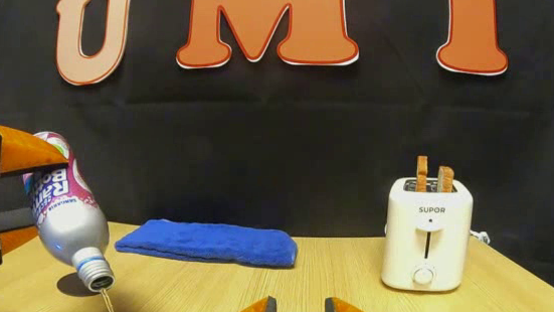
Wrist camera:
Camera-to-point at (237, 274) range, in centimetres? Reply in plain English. The point at (237, 274) sits about 52.6 centimeters away.
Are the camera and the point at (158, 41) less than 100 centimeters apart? yes
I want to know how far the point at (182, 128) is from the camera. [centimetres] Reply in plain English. Looks like 71.4 centimeters.
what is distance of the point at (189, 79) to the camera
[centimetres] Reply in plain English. I'd estimate 69.0 centimeters.
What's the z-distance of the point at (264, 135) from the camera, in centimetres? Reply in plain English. About 67.5 centimeters.
